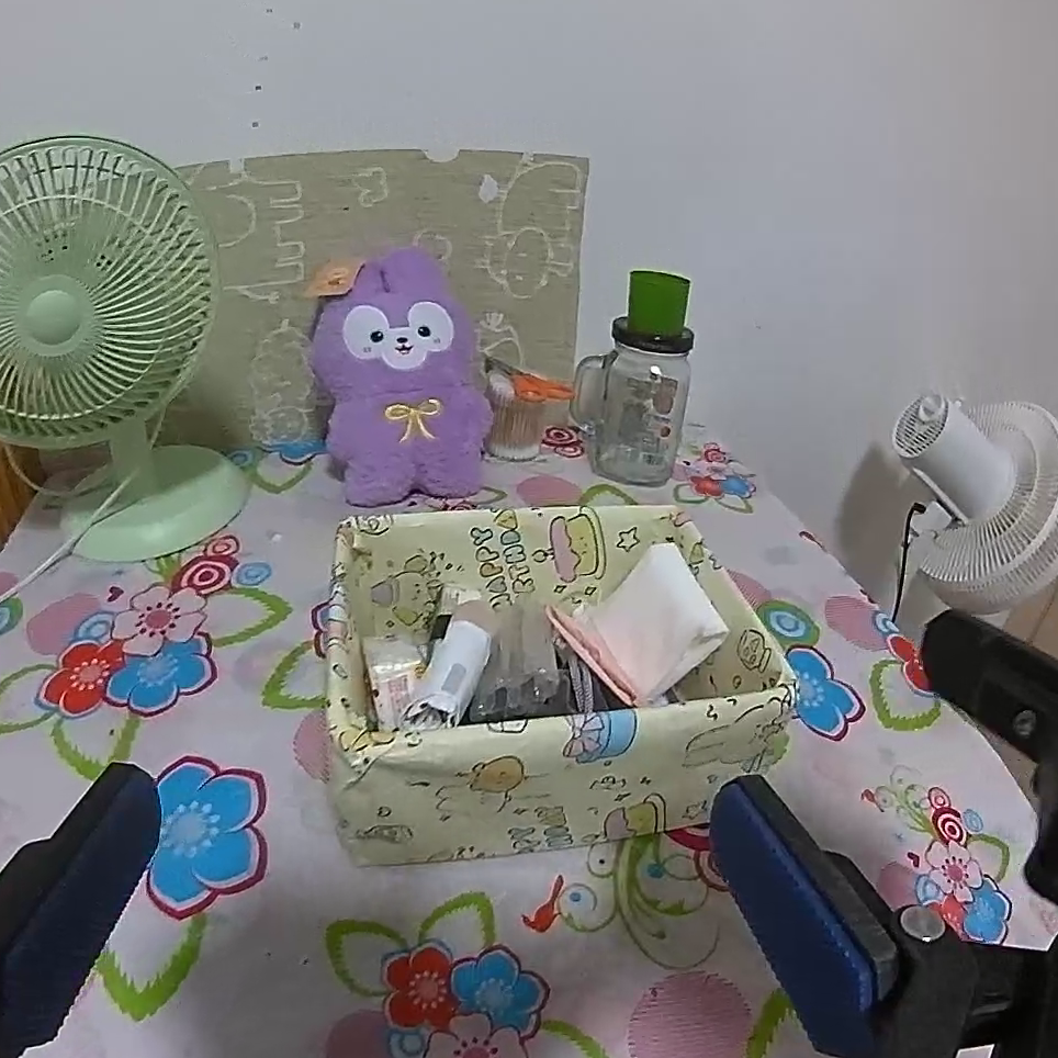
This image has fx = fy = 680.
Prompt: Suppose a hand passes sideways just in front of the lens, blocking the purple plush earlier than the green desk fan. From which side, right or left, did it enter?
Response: right

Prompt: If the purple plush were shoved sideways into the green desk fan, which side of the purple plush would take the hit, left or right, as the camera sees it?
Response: left

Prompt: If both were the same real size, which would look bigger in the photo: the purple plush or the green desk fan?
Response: the green desk fan

